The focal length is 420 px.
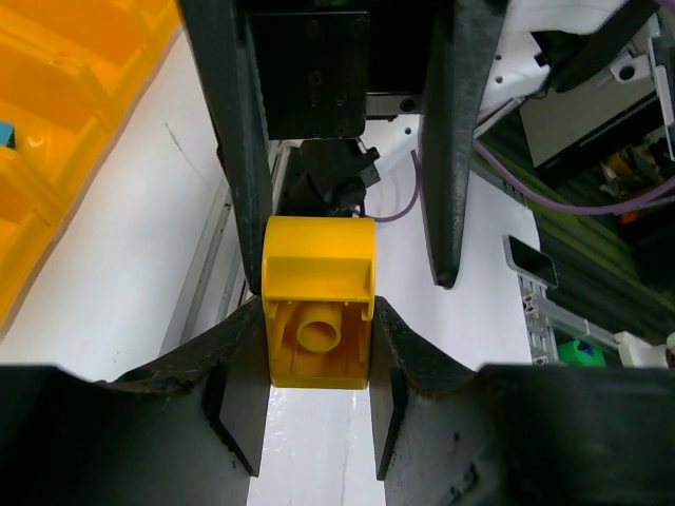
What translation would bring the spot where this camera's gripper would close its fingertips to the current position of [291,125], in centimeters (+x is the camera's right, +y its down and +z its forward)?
(-1.2, -7.0, 1.8)

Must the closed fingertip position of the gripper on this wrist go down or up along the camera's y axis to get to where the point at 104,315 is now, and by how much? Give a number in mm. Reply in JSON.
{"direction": "down", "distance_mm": 37}

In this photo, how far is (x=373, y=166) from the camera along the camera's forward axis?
432 mm

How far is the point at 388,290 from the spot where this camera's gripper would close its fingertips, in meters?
0.448

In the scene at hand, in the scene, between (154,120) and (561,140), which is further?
(561,140)

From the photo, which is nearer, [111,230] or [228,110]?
[228,110]

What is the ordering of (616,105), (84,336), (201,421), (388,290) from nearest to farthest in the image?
1. (201,421)
2. (84,336)
3. (388,290)
4. (616,105)

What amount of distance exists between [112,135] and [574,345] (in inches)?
32.39

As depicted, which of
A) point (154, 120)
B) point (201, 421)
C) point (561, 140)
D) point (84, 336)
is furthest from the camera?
point (561, 140)

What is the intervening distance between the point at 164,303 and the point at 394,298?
312mm

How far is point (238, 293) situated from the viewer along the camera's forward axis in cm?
47.1

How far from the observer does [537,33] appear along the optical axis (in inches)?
15.64

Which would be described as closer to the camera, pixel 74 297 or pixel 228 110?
pixel 228 110

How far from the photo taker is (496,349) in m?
0.663

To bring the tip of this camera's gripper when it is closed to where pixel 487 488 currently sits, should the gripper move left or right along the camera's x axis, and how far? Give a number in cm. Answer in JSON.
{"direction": "right", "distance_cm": 2.0}

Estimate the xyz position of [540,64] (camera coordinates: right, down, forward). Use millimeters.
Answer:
(199, -188, 402)

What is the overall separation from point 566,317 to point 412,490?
847 mm

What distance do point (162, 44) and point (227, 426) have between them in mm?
563

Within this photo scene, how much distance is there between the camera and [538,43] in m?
0.398

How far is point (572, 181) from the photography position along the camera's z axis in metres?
3.751

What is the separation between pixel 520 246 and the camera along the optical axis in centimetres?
83.3

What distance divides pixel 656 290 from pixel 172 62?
446.5 cm

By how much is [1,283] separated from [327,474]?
0.335 m

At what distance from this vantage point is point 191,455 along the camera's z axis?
2.48 inches

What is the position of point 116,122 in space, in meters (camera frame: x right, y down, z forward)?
(-0.229, -0.139, 0.426)

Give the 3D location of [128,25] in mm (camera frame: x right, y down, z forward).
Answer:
(-231, -255, 453)

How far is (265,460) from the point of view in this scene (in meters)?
0.391
